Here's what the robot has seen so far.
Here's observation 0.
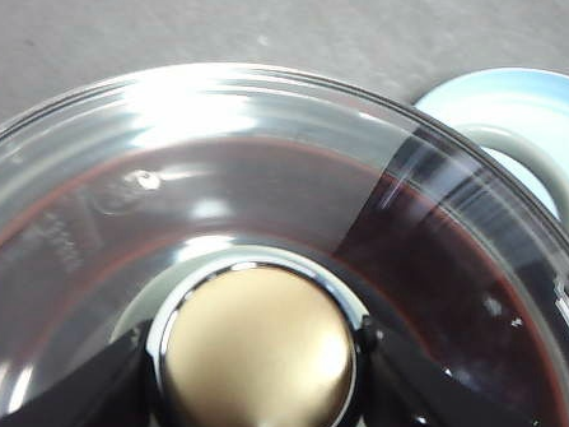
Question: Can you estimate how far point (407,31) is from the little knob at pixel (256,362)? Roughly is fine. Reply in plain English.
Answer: Close to 37 cm.

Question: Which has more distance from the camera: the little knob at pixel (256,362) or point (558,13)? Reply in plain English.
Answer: point (558,13)

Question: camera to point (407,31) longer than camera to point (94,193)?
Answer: yes

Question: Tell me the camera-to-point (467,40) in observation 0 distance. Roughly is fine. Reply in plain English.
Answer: 43 cm.

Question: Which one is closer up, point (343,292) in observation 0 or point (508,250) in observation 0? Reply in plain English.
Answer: Point (343,292) in observation 0 sits closer.

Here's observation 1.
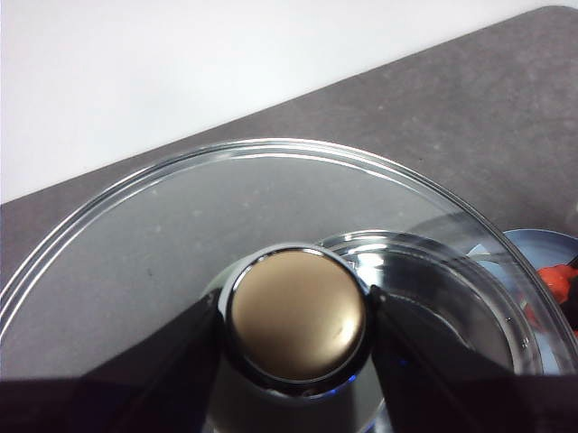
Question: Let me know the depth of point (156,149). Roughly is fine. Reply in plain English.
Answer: Close to 78 cm.

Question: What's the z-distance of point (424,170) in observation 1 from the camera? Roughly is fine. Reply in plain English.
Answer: Somewhere near 66 cm.

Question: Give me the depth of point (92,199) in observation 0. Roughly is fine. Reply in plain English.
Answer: Somewhere near 21 cm.

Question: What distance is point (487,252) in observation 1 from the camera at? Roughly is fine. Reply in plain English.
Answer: 18 cm or so.

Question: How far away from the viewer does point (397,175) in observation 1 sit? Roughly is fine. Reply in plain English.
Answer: Close to 20 cm.

